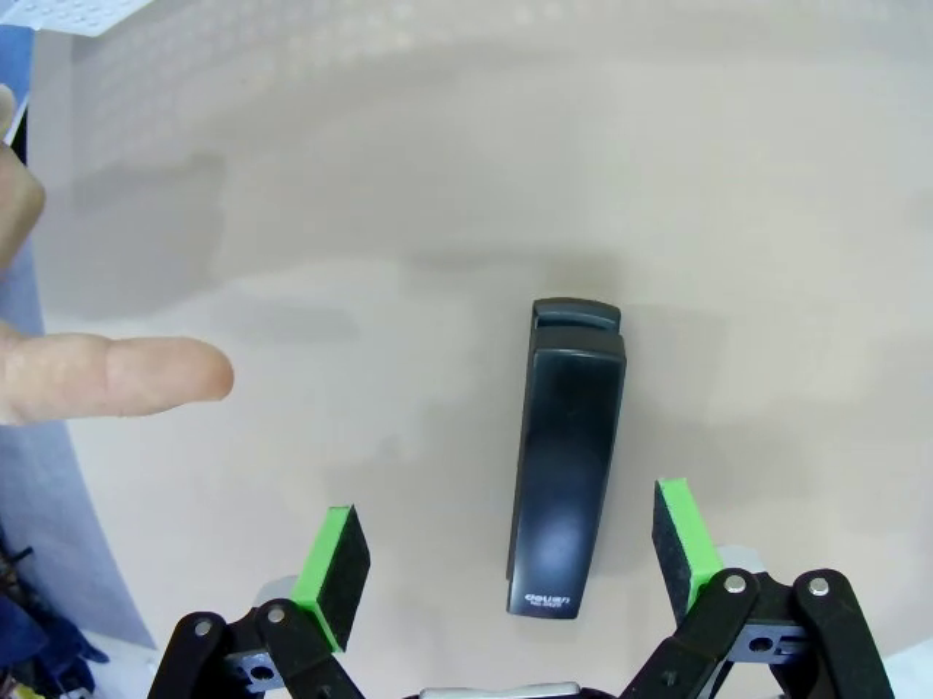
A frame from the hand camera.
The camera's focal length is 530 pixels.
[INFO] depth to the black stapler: 5.8 in
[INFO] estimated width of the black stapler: 1.1 in
